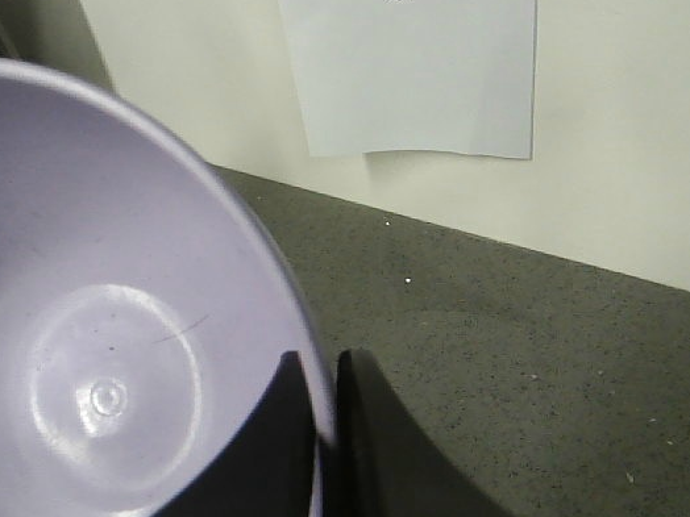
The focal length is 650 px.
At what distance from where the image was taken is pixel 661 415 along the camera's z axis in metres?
0.485

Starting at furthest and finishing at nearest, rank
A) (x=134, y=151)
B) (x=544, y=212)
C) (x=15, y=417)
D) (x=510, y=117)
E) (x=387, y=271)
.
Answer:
(x=387, y=271) > (x=544, y=212) > (x=510, y=117) > (x=15, y=417) > (x=134, y=151)

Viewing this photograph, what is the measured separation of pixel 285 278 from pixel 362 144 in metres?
0.501

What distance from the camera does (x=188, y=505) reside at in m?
0.070

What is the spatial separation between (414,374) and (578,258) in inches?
7.47

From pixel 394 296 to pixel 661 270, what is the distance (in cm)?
22.9

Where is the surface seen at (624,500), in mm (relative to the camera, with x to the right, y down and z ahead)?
(186, 161, 449)

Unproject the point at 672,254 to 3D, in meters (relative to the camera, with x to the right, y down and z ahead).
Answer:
(0.267, -0.004, 0.542)

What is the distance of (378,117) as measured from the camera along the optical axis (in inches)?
22.65

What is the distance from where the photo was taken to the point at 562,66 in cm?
48.3

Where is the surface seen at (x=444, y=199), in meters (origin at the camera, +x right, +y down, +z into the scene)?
(0.100, -0.060, 0.653)

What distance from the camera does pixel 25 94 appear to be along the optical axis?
113mm

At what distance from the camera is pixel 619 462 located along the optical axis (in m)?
0.467

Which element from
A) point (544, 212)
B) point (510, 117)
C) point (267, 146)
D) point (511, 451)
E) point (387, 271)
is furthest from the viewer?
point (267, 146)

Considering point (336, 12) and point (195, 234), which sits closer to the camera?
point (195, 234)

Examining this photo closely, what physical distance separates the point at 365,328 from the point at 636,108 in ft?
0.940

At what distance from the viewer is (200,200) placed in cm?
12.9

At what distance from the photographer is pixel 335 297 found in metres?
0.634

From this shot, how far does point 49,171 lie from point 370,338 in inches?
18.65

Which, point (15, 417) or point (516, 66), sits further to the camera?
point (516, 66)

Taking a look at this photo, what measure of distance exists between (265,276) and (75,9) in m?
0.815

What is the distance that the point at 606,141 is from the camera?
50.5cm

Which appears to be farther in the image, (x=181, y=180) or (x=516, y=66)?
(x=516, y=66)
